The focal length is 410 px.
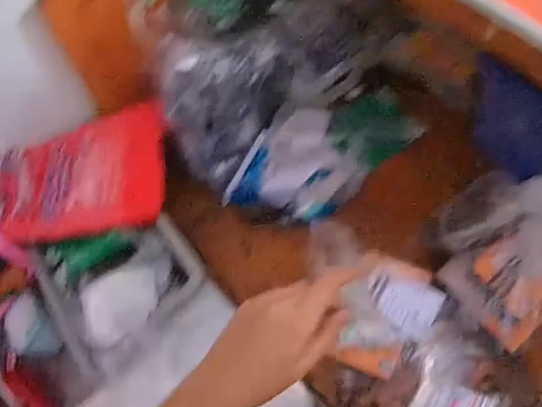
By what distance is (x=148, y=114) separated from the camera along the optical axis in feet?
2.409

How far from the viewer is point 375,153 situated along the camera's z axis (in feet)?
2.350

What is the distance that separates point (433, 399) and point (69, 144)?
2.589ft

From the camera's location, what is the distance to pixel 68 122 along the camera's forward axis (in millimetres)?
733

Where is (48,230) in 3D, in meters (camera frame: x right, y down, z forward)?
(-0.431, 0.047, 0.702)

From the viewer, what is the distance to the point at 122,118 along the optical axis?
742 mm

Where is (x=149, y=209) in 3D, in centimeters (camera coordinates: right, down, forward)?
(-22.1, 0.9, 72.2)

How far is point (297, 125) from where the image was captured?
2.464 feet

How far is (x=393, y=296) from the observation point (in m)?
0.560

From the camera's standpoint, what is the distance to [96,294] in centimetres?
68.0

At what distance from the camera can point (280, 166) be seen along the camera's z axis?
2.285ft

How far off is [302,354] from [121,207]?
54.2cm

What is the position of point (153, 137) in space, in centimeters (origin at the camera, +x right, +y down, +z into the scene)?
(-21.9, -11.7, 72.7)

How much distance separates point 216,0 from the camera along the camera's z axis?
27.51 inches
